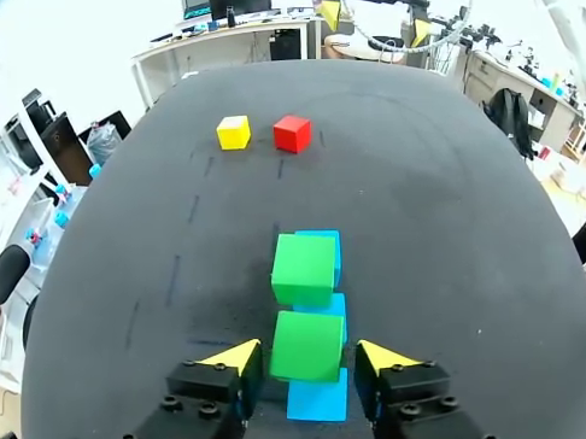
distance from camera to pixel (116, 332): 16.0 cm
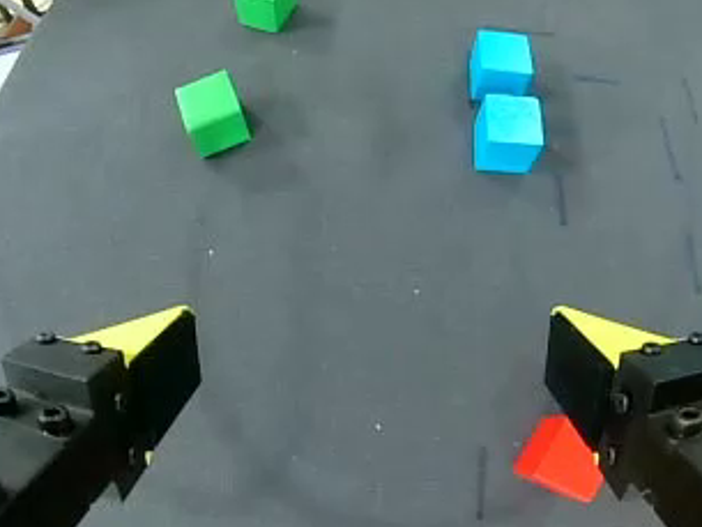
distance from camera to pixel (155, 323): 9.9 cm
